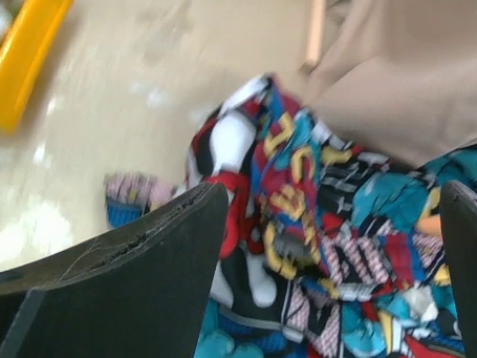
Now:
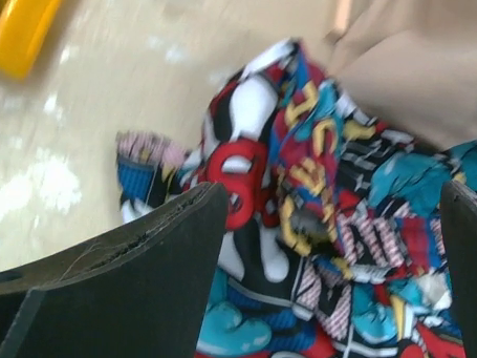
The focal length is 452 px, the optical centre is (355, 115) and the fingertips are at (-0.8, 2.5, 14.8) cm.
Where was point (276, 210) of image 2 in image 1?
[261, 237]
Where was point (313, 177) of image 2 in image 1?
[293, 203]
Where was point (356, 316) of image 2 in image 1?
[346, 334]
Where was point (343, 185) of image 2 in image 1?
[325, 208]
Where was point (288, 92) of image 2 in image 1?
[266, 125]
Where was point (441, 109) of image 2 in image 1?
[408, 129]
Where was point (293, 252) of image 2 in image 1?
[279, 276]
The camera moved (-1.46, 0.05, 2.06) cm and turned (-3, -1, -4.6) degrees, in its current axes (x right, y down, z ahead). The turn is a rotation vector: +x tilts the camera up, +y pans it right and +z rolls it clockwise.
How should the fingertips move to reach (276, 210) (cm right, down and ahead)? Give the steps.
Same point in image 1: (261, 237)
Lens distortion: small, but there's too little parallax to triangulate reliably
Estimated depth ≈ 30.6 cm
Right of the camera = (x - centre x) * depth / focal length = (276 - 355) * 30.6 / 452 = -5.3 cm
Down from the camera = (y - centre y) * depth / focal length = (210 - 115) * 30.6 / 452 = 6.4 cm
From the fingertips = (right, down, depth) - fingertips = (-5.3, 6.4, 30.6) - (-0.8, 2.5, 14.8) = (-4.5, 3.9, 15.8) cm
Would the fingertips close on that exact spot? no
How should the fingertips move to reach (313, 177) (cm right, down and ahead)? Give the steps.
Same point in image 1: (293, 203)
Lens distortion: small, but there's too little parallax to triangulate reliably
Estimated depth ≈ 29.2 cm
Right of the camera = (x - centre x) * depth / focal length = (313 - 355) * 29.2 / 452 = -2.7 cm
Down from the camera = (y - centre y) * depth / focal length = (177 - 115) * 29.2 / 452 = 4.0 cm
From the fingertips = (right, down, depth) - fingertips = (-2.7, 4.0, 29.2) - (-0.8, 2.5, 14.8) = (-1.9, 1.5, 14.4) cm
Would the fingertips close on that exact spot? no
